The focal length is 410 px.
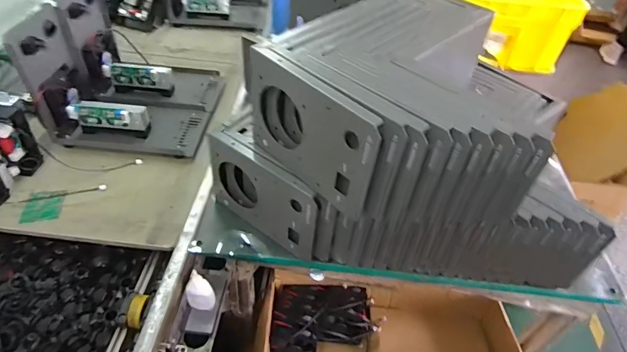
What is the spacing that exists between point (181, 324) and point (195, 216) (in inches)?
6.74

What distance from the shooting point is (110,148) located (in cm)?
78.8

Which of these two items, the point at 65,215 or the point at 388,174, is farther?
the point at 65,215

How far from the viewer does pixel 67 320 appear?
61.5 centimetres

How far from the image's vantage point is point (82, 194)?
2.321 ft

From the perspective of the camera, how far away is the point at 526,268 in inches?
24.58

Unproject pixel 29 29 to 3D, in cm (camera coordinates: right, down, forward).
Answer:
(-47.3, -24.5, 69.1)

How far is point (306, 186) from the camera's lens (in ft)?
1.813

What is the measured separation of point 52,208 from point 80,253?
87mm

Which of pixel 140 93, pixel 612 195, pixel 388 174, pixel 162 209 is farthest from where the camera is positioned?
pixel 612 195

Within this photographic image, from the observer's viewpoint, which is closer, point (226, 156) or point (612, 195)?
point (226, 156)

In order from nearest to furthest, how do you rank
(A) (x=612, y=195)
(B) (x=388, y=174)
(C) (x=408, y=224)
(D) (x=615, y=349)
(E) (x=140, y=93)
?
(B) (x=388, y=174) → (C) (x=408, y=224) → (E) (x=140, y=93) → (A) (x=612, y=195) → (D) (x=615, y=349)

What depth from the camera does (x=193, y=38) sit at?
119.0 cm

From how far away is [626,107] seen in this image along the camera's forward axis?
3.622 ft

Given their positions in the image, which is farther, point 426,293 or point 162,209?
point 426,293

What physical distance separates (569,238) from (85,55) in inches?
35.85

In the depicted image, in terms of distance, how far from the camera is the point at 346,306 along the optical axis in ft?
2.820

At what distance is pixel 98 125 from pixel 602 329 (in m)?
1.596

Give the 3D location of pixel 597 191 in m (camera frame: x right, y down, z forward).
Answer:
(0.740, 0.041, 1.079)

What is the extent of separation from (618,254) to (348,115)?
1847mm

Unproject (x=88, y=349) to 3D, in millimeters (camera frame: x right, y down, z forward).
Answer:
(-316, 244, 583)

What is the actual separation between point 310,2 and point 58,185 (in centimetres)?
56.8

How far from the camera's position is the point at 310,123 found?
1.646 feet
